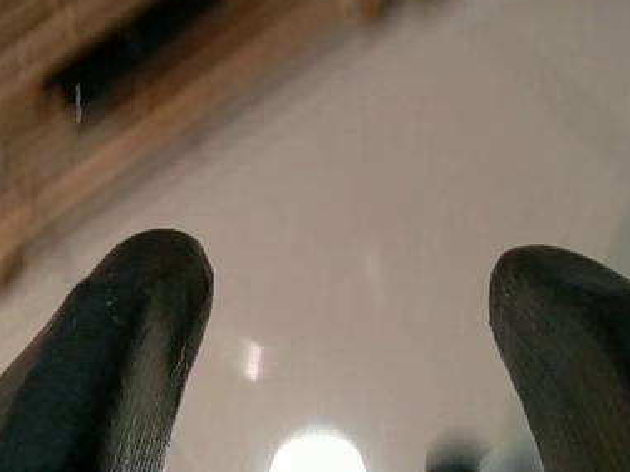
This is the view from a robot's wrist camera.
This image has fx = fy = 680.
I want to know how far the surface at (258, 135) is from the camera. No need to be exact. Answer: 88 cm.
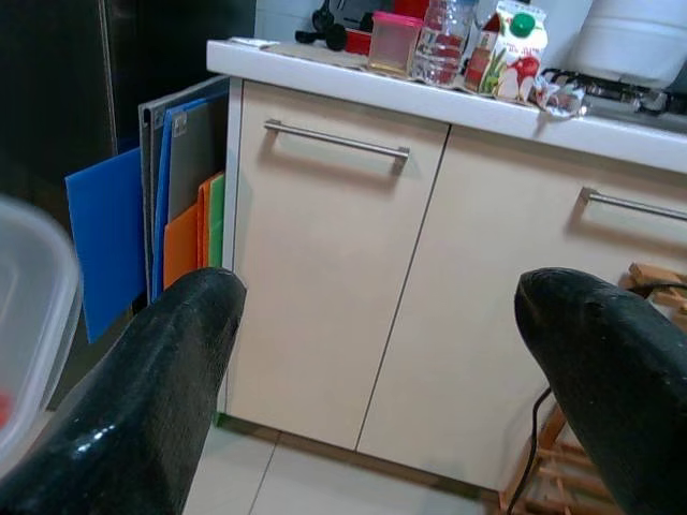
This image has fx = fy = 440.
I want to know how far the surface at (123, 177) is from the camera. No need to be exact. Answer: 57 cm.
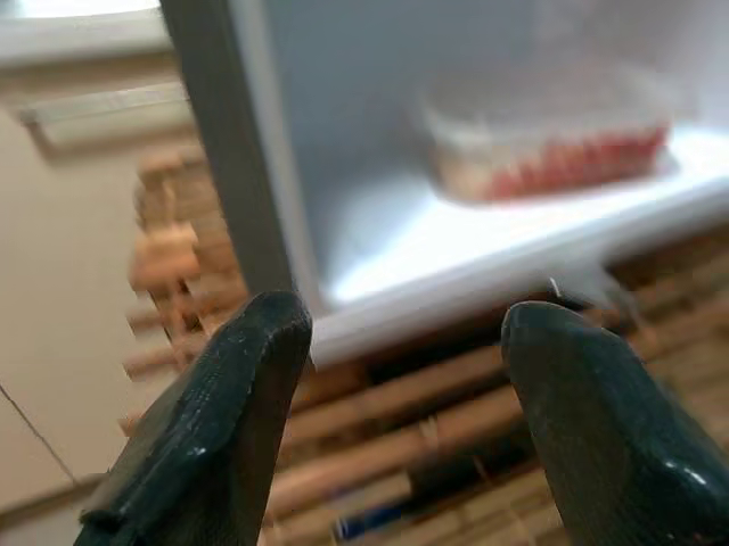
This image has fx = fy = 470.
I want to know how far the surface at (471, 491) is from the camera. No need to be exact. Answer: 37 cm.
